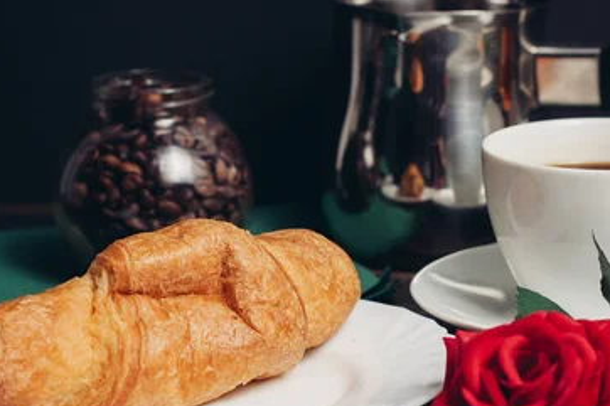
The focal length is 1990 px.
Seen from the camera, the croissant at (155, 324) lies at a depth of 66.7 centimetres.
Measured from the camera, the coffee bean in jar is 81.6 centimetres away.
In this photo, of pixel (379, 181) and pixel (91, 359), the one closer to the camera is pixel (91, 359).
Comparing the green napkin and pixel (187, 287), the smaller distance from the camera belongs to pixel (187, 287).
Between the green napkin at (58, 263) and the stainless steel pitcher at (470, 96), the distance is 19.2 centimetres.
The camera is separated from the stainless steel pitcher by 83.4 centimetres.
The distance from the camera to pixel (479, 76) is 83.4 centimetres.
